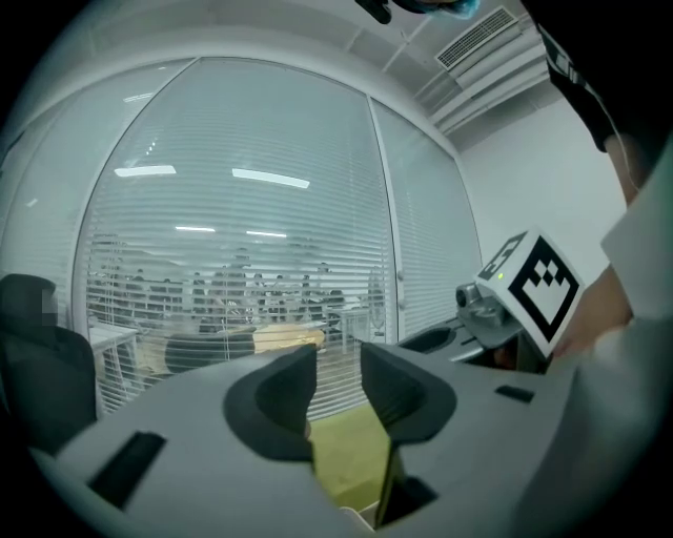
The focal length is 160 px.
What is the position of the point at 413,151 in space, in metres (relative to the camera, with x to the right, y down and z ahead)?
(0.465, -0.709, 0.793)

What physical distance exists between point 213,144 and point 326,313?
0.63 m

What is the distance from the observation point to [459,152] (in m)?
1.28

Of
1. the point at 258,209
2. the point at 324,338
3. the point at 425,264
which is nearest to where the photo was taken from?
the point at 258,209

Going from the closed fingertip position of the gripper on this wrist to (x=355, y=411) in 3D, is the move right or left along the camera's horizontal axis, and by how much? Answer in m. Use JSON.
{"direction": "right", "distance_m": 0.049}

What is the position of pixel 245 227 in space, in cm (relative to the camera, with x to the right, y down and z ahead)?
(-24.0, -10.3, 37.2)

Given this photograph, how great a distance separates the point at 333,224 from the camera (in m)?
0.48

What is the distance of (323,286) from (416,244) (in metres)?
0.46

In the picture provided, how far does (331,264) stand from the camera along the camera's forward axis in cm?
46.5

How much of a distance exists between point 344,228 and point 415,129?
1.15 m

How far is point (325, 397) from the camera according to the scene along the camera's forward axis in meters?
0.40

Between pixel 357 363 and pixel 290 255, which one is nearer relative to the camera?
pixel 290 255

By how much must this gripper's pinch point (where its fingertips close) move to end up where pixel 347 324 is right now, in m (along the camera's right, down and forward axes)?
(0.021, 0.120, 0.354)

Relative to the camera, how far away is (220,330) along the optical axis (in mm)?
320

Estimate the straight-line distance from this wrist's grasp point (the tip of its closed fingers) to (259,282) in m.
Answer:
0.34

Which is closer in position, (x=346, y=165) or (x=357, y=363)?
(x=357, y=363)

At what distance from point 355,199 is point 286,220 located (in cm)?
26.1

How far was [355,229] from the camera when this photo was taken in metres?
0.52

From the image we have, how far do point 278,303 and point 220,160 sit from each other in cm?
45.2

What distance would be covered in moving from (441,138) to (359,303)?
1791 mm

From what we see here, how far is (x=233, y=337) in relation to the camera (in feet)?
1.09

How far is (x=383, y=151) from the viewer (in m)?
0.64

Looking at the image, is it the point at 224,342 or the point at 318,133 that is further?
the point at 318,133

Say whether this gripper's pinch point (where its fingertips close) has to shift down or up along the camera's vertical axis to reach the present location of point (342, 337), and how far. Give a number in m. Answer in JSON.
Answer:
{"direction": "down", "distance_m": 0.159}

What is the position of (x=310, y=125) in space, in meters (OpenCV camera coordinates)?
(-0.108, -0.563, 0.501)

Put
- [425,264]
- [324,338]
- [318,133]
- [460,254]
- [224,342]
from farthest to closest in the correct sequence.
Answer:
[460,254] → [425,264] → [318,133] → [324,338] → [224,342]

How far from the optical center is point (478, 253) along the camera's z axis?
3.333ft
